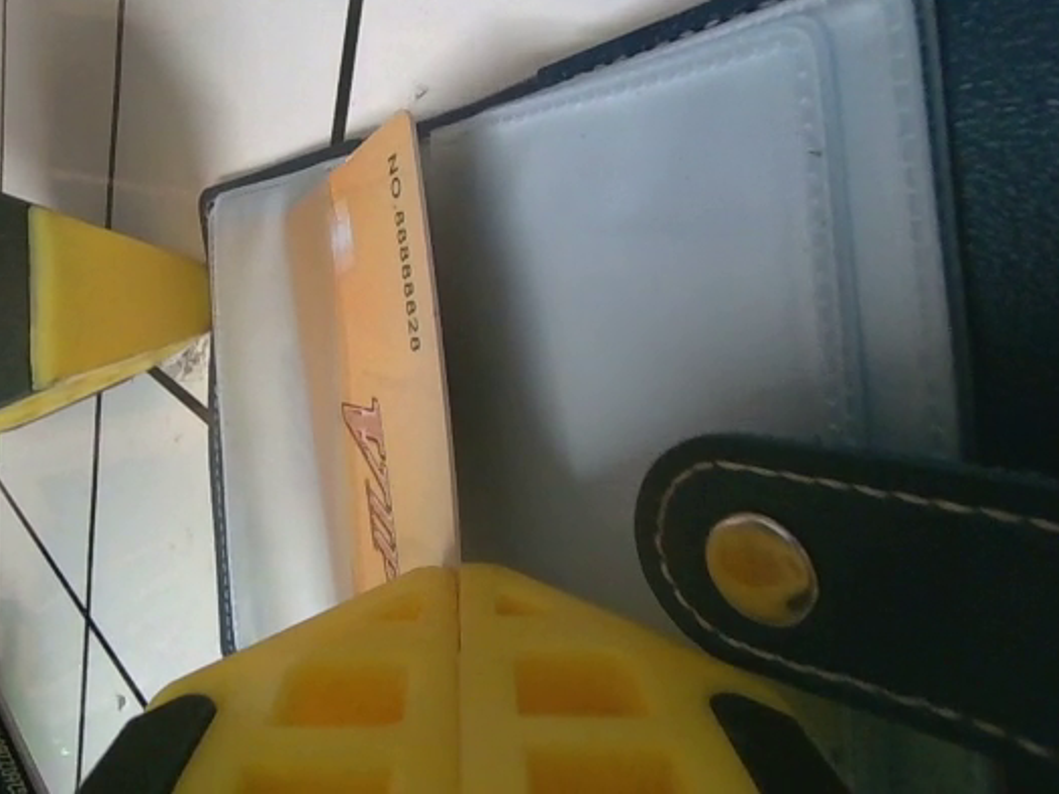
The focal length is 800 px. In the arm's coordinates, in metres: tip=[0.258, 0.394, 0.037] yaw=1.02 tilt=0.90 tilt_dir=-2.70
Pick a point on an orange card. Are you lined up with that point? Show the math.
Orange card: at (393, 368)
Spot straight below the gripper: (534, 583)
Error right in the picture ~ -0.011 m
Error up in the picture ~ 0.027 m
Picture right, in the arm's axes = (cos(yaw), sin(yaw)) = (cos(1.02), sin(1.02)) = (0.523, 0.852)
Picture up, in the arm's axes = (-sin(yaw), cos(yaw)) = (-0.852, 0.523)
Move = error right * picture right + error up * picture up = -0.011 * (0.523, 0.852) + 0.027 * (-0.852, 0.523) = (-0.029, 0.005) m
Goal = tip + move = (0.258, 0.394) + (-0.029, 0.005) = (0.229, 0.399) m
Distance to move = sqrt((-0.029)**2 + 0.005**2) = 0.029 m
Lined up (within 0.02 m)? 0.029 >= 0.02, so no
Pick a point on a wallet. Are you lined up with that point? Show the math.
Wallet: at (663, 231)
Spot straight below the gripper: (534, 583)
Error right in the picture ~ 0.024 m
Error up in the picture ~ 0.043 m
Picture right, in the arm's axes = (cos(yaw), sin(yaw)) = (cos(1.02), sin(1.02)) = (0.523, 0.852)
Picture up, in the arm's axes = (-sin(yaw), cos(yaw)) = (-0.852, 0.523)
Move = error right * picture right + error up * picture up = 0.024 * (0.523, 0.852) + 0.043 * (-0.852, 0.523) = (-0.024, 0.043) m
Goal = tip + move = (0.258, 0.394) + (-0.024, 0.043) = (0.234, 0.437) m
Distance to move = sqrt((-0.024)**2 + 0.043**2) = 0.049 m
Lined up (within 0.02 m)? 0.049 >= 0.02, so no
